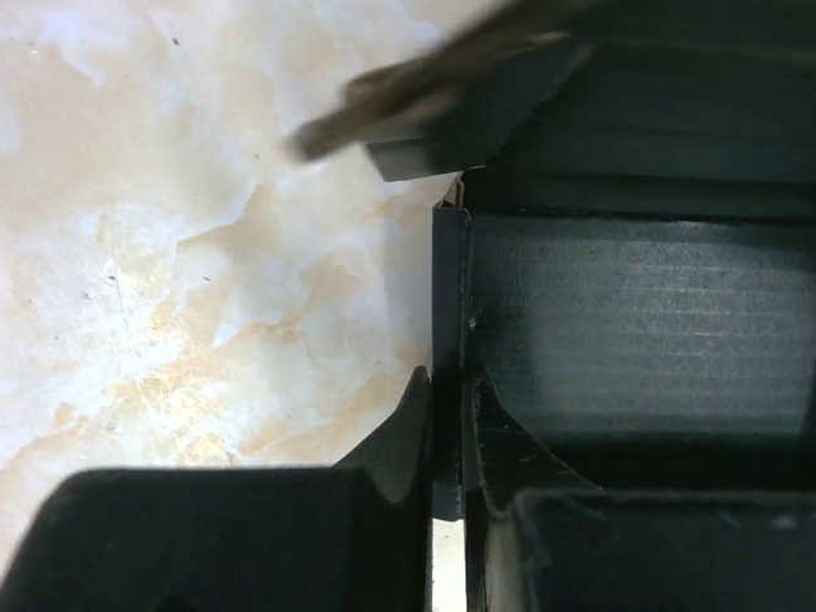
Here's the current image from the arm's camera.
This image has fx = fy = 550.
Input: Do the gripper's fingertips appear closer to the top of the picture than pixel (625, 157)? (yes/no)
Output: no
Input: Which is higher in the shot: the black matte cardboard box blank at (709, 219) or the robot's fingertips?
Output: the black matte cardboard box blank at (709, 219)
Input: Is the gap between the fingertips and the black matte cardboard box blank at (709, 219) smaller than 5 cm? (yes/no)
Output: no
